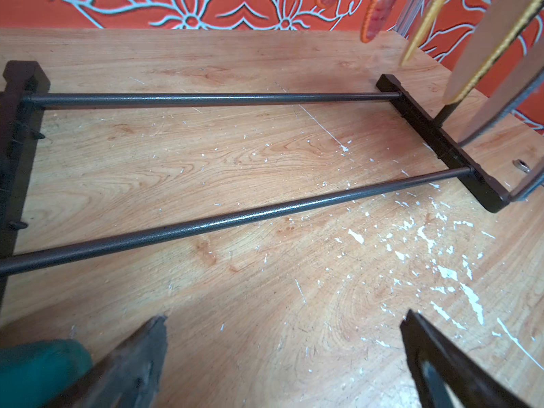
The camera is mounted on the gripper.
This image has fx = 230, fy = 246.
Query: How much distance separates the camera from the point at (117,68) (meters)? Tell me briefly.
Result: About 0.338 metres from the camera.
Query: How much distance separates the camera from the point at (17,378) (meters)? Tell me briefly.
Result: About 0.112 metres from the camera.
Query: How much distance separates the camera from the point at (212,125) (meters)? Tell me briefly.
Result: About 0.314 metres from the camera.
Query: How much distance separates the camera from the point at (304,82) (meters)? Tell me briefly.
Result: About 0.426 metres from the camera.
